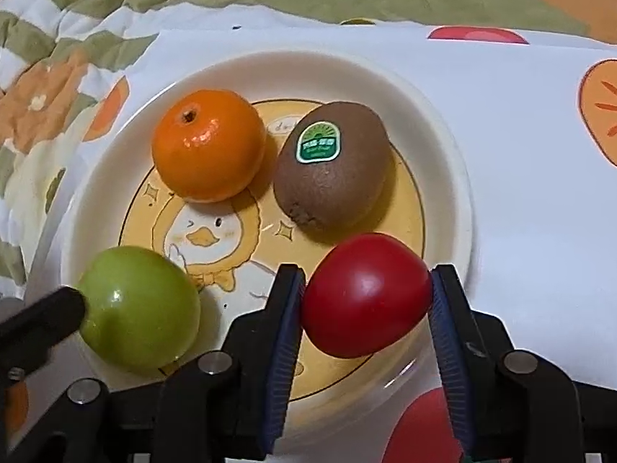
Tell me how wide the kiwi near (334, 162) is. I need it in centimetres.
To grasp the kiwi near (334, 162), the gripper must open about 4.5 cm.
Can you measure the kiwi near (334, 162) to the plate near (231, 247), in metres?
Measured point to point, the kiwi near (334, 162) and the plate near (231, 247) are 0.073 m apart.
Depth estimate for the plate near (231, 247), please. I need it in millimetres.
The range from the camera to the plate near (231, 247) is 206 mm.
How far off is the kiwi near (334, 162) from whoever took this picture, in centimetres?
The kiwi near (334, 162) lies at roughly 17.6 cm from the camera.
